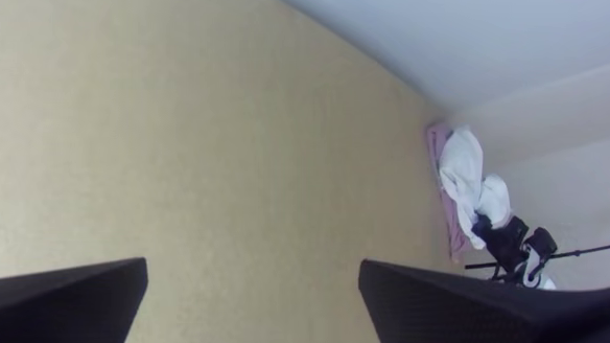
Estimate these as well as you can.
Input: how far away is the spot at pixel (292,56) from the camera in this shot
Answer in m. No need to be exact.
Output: 0.48 meters
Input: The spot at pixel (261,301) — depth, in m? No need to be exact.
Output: 0.35 meters
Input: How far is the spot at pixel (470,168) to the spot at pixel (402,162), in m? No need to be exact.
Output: 0.23 meters
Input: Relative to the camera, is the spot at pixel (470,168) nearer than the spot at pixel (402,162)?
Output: no
